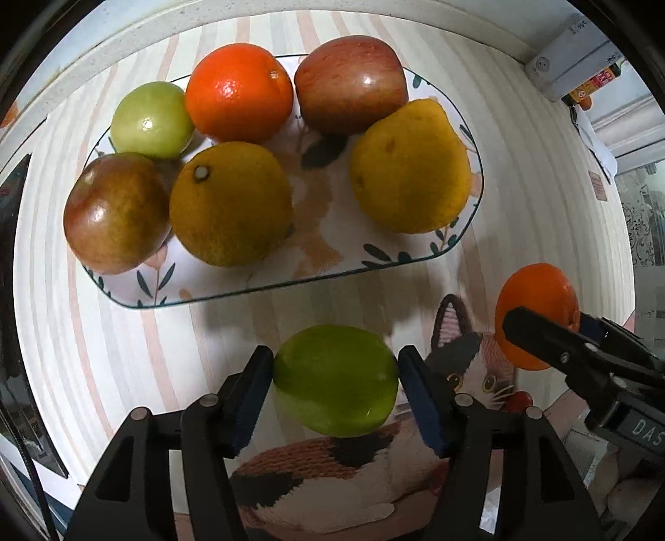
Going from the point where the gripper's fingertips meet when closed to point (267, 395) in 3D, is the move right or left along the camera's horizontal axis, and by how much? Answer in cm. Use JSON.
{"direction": "left", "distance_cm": 4.1}

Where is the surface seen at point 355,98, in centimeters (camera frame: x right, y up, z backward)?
(1.0, 9.0, -10.1)

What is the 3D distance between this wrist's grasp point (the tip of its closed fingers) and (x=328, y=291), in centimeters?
3.5

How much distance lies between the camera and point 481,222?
0.169 meters

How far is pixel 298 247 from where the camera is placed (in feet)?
0.439

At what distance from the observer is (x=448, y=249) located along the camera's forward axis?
0.429ft

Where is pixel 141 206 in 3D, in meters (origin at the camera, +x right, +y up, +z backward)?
(-0.086, 0.034, -0.086)

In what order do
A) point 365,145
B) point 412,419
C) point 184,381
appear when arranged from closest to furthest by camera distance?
point 365,145, point 184,381, point 412,419

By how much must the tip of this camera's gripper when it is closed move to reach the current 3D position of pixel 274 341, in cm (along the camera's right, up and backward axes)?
(-3.5, 0.1, -1.2)

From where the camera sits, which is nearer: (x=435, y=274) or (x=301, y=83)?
(x=301, y=83)

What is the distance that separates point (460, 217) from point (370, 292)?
0.072 metres

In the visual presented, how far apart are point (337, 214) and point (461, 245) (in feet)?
0.301

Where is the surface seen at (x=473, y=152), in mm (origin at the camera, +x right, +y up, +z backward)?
(95, 89, -139)

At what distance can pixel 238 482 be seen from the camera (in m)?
0.133

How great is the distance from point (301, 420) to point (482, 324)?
0.468ft

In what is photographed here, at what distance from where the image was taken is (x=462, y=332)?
162mm

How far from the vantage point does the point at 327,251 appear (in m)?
0.133

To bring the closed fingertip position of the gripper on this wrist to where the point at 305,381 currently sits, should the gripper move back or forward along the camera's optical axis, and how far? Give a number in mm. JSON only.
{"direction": "back", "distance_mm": 31}

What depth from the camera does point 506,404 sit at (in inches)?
6.52

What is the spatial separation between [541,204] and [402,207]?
203mm

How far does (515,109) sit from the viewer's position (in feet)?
0.624

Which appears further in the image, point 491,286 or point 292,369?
point 491,286

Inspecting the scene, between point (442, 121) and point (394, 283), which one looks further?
point (394, 283)

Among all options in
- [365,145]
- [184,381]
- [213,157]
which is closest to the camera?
[213,157]

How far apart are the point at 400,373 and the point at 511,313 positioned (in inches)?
2.45

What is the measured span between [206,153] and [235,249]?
41 millimetres

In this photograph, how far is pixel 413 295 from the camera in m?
0.157
